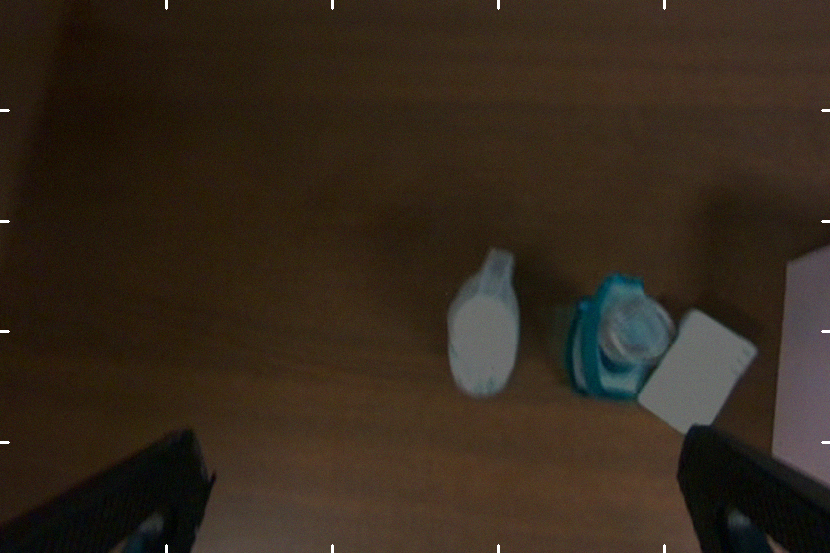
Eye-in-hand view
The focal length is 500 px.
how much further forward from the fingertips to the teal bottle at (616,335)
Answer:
~5.8 inches.
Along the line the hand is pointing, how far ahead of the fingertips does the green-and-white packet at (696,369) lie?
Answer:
~9.5 inches.
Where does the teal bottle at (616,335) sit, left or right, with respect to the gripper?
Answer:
Right.
